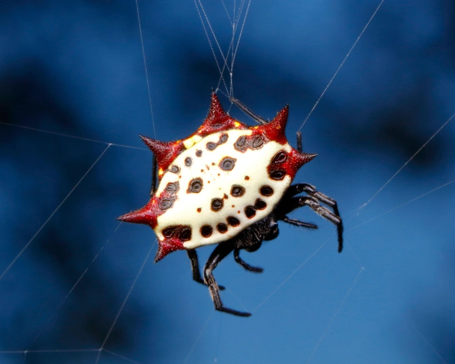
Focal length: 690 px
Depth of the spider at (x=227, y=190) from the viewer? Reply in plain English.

It's 40 millimetres away.

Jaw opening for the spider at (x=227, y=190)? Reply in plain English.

Looks like 12 millimetres.

